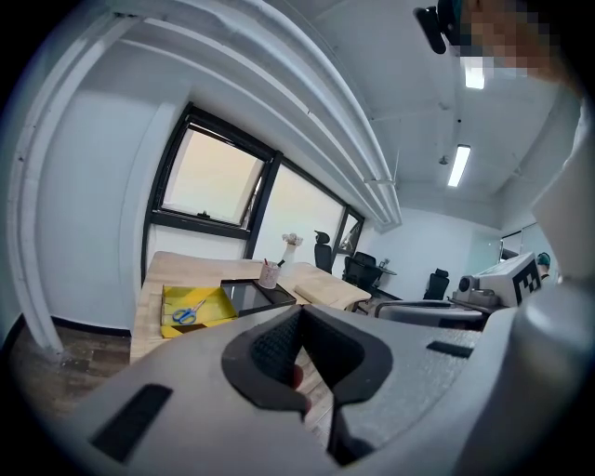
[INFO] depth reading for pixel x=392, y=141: 7.1 feet
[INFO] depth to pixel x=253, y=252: 4.6 feet
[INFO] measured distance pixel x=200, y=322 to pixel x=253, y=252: 3.5 feet
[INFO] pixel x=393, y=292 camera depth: 10.5 feet
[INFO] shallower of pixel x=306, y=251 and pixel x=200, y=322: pixel x=200, y=322
